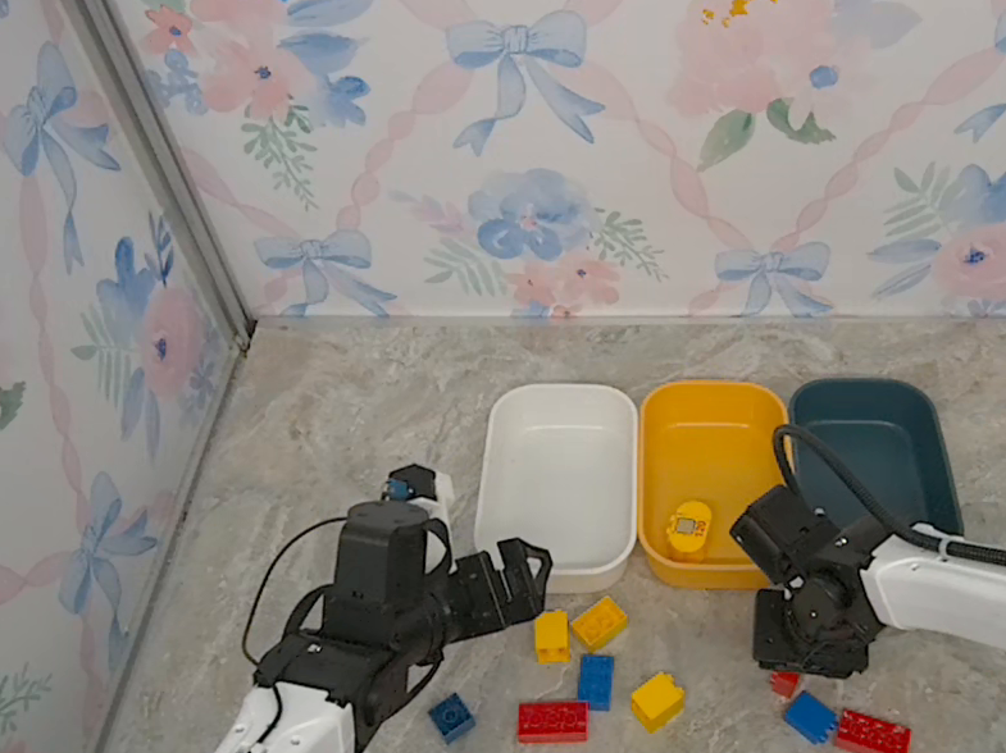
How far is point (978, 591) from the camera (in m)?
0.594
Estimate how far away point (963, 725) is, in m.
0.905
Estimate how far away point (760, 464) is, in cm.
108.0
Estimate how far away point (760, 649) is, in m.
0.845
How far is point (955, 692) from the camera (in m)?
0.925
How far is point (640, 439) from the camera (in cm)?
103.3
